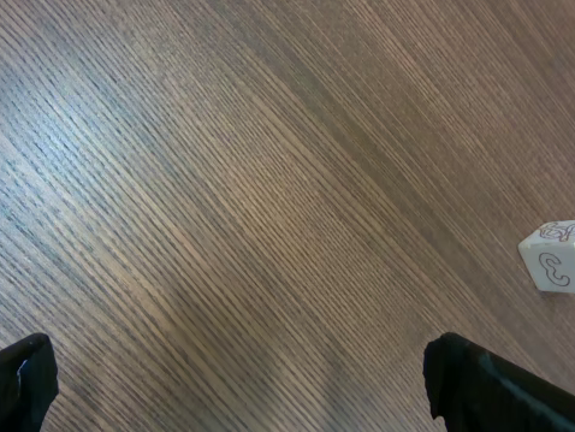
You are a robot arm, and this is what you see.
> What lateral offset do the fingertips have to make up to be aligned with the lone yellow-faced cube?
right 6.5 inches
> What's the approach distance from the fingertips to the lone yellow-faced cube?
about 3.8 inches
